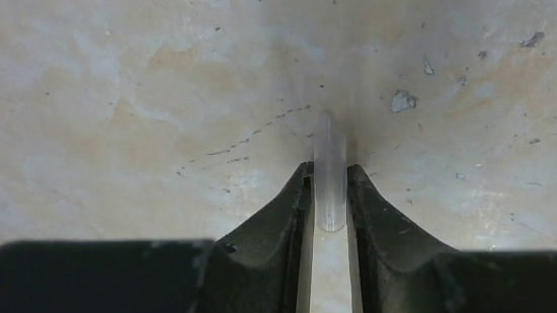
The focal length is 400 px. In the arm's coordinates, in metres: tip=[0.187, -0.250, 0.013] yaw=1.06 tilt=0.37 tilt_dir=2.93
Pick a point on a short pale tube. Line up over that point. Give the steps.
Short pale tube: pixel (331, 148)
Going straight down, the gripper lands at: (332, 171)
Offset right in the image ≈ 0.000 m
Offset up in the image ≈ 0.010 m
Image right, in the arm's axes = (cos(yaw), sin(yaw)) = (cos(1.06), sin(1.06)) = (0.489, 0.872)
Image up, in the arm's axes = (-sin(yaw), cos(yaw)) = (-0.872, 0.489)
Move = offset right * image right + offset up * image up = 0.000 * (0.489, 0.872) + 0.010 * (-0.872, 0.489) = (-0.009, 0.005) m
Target = tip + move = (0.187, -0.250) + (-0.009, 0.005) = (0.178, -0.245) m
Length of the move = sqrt((-0.009)^2 + 0.005^2) = 0.010 m
Lined up before moving (within 0.02 m)? 0.010 < 0.02, so yes
